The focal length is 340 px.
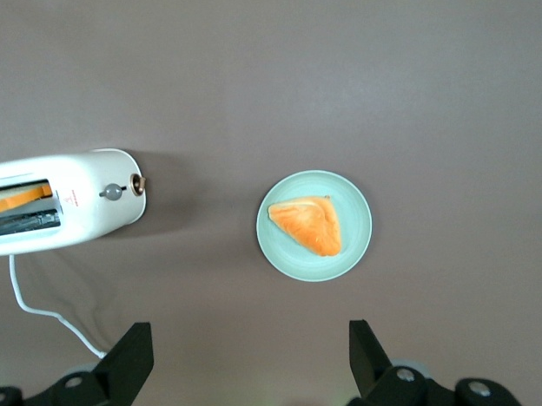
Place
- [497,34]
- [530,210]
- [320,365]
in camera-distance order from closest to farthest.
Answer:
[497,34] < [530,210] < [320,365]

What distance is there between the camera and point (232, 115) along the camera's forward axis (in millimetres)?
577

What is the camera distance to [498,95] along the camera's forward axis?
0.545 metres

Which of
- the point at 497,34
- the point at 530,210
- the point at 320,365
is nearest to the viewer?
the point at 497,34

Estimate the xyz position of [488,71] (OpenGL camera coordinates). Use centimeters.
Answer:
(35.7, 21.6, -54.0)

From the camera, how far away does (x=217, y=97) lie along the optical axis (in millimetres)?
573

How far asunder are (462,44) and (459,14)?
47mm

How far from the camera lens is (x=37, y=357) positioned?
0.687 metres

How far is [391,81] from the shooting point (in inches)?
21.71

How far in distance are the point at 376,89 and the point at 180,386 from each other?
684mm

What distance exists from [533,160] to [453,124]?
152 mm

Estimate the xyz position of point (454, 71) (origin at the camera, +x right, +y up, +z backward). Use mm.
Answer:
(302, 217, -543)

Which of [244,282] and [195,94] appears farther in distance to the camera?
[244,282]

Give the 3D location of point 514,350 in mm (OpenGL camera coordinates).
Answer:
(463, -280, -624)

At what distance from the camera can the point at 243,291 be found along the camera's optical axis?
0.635m

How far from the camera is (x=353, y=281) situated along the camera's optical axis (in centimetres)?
61.7

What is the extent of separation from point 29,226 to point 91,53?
1.018ft

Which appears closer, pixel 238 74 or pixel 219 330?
pixel 238 74

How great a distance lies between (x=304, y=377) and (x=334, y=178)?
40.2cm

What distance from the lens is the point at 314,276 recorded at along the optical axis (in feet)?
1.978

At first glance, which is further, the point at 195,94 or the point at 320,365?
the point at 320,365

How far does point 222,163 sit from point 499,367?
652 mm

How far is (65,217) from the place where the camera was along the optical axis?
459 mm
